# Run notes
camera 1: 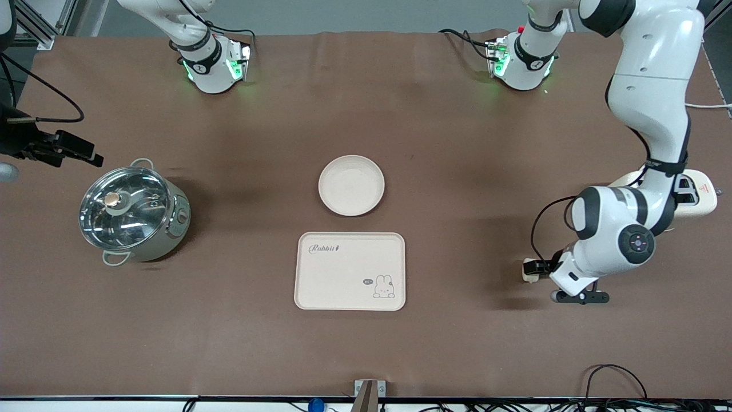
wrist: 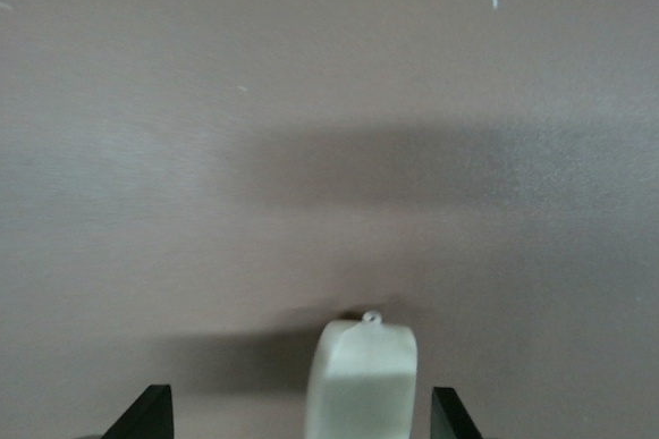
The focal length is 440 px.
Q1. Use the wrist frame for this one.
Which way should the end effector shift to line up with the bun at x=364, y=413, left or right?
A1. right

